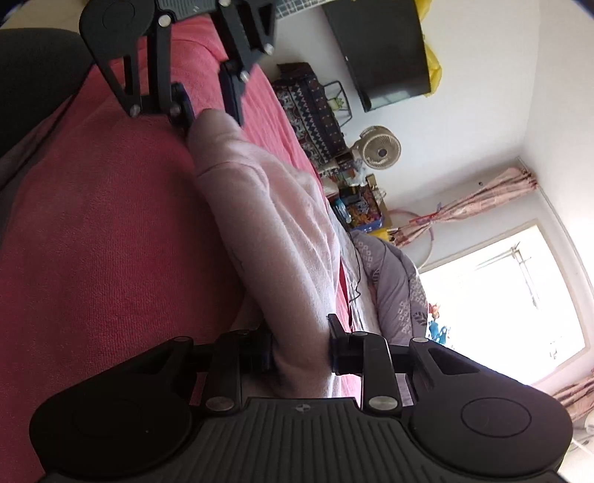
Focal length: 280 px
The distance between the lens and the spot at pixel [510, 225] is 227.1 centimeters.
The distance between the lens and the spot at pixel [196, 133] is 12.8 centimeters.
The distance between the lens and the spot at pixel [372, 389] is 6.5 centimeters.
The distance between the lens and the spot at pixel [159, 377] is 6.3 centimeters.
The distance between the lens and the spot at pixel [369, 79] is 141.9 centimeters.
The distance between the lens and the spot at pixel [136, 268] is 11.8 centimeters.
